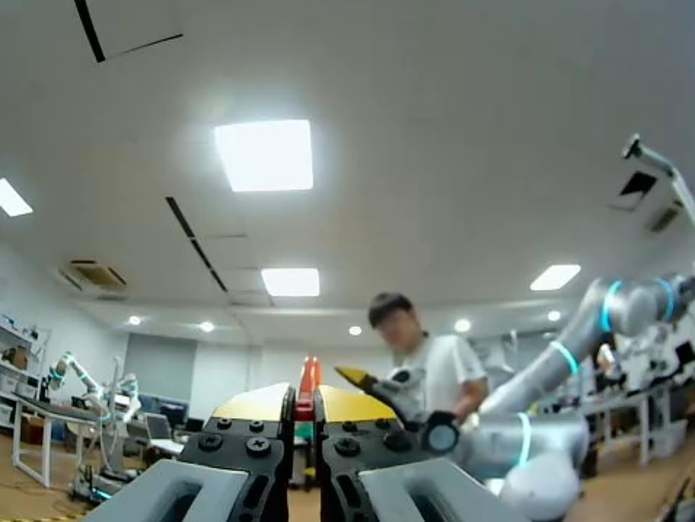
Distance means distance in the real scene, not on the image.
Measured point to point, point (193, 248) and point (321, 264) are 1.34 m apart.
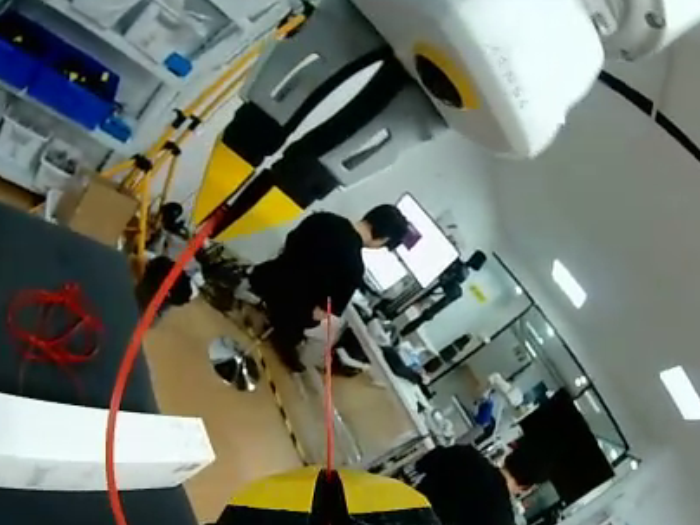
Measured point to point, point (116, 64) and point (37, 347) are 1.90 m apart.
